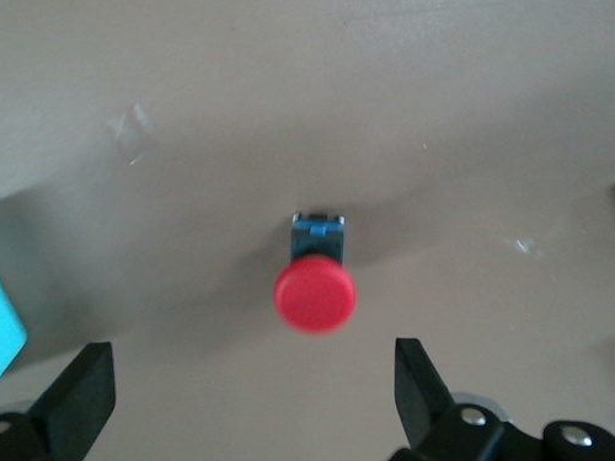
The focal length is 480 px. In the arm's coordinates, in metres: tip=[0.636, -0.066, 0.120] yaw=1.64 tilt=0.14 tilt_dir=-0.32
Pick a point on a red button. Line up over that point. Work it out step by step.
Red button: pixel (314, 289)
Where the gripper would land: (281, 225)
Gap right in the image ≈ 0.020 m
Gap up in the image ≈ -0.006 m
Image right, in the arm's axes = (cos(yaw), sin(yaw)) = (cos(1.64), sin(1.64)) = (-0.069, 0.998)
Image up, in the arm's axes = (-sin(yaw), cos(yaw)) = (-0.998, -0.069)
Move = gap right * image right + gap up * image up = 0.020 * (-0.069, 0.998) + (-0.006) * (-0.998, -0.069) = (0.005, 0.020) m
New position = tip + move = (0.636, -0.066) + (0.005, 0.020) = (0.641, -0.046) m
Distance to move = sqrt(0.005^2 + 0.020^2) = 0.021 m
Lined up already (within 0.02 m)? 0.021 >= 0.02, so no
